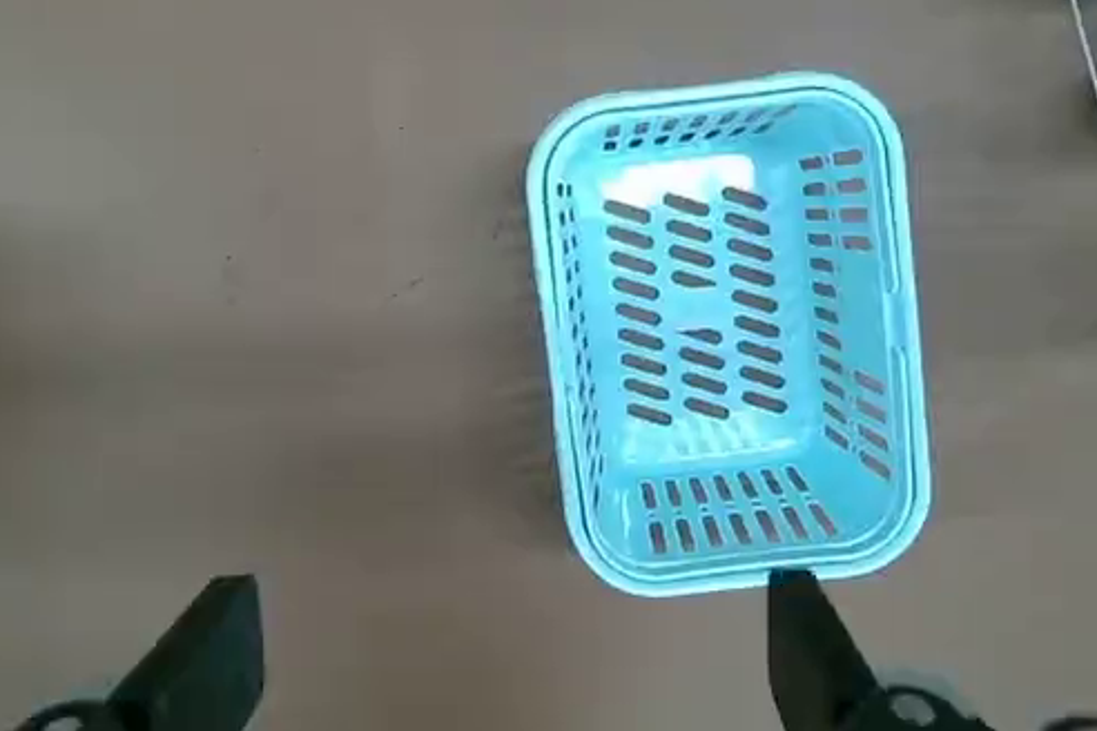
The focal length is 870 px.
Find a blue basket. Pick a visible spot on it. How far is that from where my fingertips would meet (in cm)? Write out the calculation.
Where the fingertips would meet: pixel (521, 578), depth ≈ 15.6 cm
Blue basket: pixel (723, 364), depth ≈ 61.2 cm
Ahead = object depth - fingertip depth = 61.2 - 15.6 = 45.6 cm
Right of the fingertips ≈ 11.8 cm
Down from the fingertips ≈ 0.8 cm
Total distance = √(ahead² + right² + down²) = √(45.6² + 11.8² + 0.8²) = 47.1 cm
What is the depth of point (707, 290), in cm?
60.8
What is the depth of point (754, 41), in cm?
60.2
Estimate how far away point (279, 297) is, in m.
0.619
